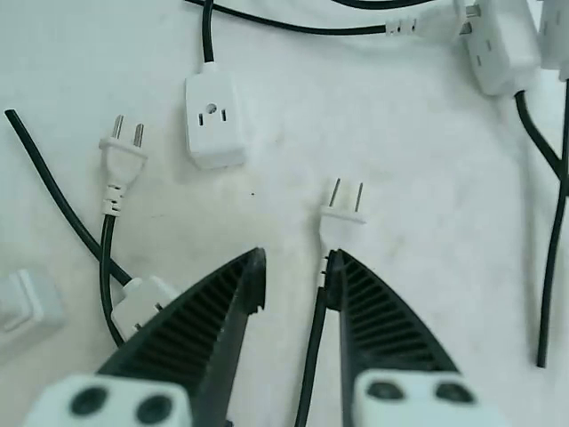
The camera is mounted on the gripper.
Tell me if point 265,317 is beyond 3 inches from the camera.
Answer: yep
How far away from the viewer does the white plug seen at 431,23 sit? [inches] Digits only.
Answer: 8.5
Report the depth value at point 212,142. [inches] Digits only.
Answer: 7.9
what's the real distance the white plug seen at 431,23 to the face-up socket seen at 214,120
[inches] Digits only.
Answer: 5.0
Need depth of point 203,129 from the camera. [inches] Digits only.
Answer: 8.1
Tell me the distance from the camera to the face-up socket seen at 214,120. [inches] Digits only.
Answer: 8.1
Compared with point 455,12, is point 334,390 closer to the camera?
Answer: yep
